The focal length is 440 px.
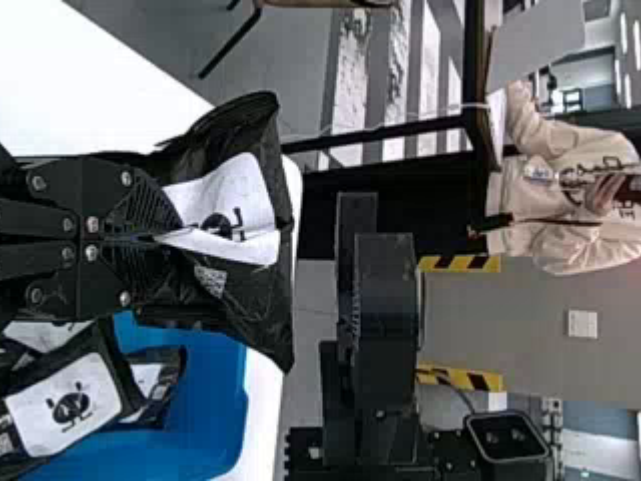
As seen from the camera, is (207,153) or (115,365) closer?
(207,153)

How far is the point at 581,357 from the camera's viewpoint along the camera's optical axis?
6.510ft

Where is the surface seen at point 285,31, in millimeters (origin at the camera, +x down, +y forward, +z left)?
(-1004, 2061, 168)

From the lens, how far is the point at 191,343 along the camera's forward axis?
0.491 metres

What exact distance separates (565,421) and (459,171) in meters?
7.423

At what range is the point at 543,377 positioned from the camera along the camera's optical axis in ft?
6.731

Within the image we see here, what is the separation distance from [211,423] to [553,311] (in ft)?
6.741

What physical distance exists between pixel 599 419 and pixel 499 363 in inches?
247.02

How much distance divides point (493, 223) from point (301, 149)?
0.659 metres

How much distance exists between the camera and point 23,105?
356mm

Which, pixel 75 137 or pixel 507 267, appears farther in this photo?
pixel 507 267

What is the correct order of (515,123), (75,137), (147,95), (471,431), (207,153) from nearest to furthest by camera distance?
(207,153) → (471,431) → (75,137) → (147,95) → (515,123)

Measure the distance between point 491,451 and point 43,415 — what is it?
0.305 m

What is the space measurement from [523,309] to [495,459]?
2.100 metres

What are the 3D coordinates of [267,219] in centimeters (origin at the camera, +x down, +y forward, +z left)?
(-0.9, 18.0, 2.2)

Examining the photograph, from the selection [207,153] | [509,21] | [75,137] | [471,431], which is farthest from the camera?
[509,21]

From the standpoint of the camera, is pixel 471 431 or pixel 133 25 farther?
pixel 133 25

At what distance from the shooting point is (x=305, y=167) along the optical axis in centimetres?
217.1

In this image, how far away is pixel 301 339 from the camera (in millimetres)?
2132

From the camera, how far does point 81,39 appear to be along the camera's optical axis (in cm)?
40.3

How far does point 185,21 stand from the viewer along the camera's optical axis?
1.518 metres

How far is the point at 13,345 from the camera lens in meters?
0.314

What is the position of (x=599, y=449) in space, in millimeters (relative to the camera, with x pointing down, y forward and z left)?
(3273, 6769, -4358)
